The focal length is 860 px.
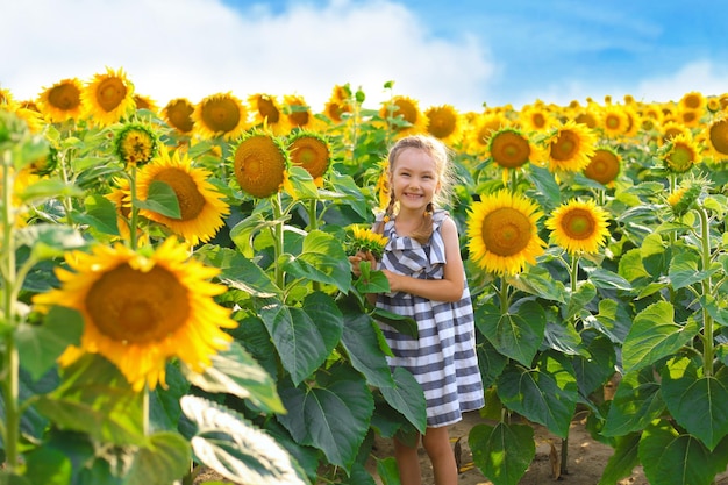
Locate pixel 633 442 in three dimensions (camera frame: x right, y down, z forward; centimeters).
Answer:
(104, 78, 334)

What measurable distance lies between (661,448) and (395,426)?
3.16 ft

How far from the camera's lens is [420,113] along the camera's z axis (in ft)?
20.2

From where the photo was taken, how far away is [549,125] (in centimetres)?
747

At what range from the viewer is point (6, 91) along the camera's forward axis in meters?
4.22

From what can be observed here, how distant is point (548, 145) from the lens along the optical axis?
4.83 meters

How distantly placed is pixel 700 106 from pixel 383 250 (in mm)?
7816

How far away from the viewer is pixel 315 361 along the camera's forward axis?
7.74 feet

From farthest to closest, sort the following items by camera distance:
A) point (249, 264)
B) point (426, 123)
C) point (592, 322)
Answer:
point (426, 123), point (592, 322), point (249, 264)

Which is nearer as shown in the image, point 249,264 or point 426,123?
point 249,264

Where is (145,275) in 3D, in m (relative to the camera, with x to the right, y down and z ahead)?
(-0.34, 0.05, 1.33)

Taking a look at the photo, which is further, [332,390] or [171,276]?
[332,390]

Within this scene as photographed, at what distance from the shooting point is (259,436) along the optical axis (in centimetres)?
160

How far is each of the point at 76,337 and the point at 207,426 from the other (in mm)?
387

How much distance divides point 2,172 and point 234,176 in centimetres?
141

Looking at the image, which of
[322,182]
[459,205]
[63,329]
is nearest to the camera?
[63,329]

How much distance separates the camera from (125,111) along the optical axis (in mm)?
4324

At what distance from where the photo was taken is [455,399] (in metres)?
3.19

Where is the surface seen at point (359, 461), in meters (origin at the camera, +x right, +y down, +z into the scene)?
(-0.01, 0.77, 3.02)

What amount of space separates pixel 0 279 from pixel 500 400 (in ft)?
8.01

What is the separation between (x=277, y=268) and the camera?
2648 millimetres

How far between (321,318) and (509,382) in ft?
4.31

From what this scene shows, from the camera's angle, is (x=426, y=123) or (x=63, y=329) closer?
(x=63, y=329)
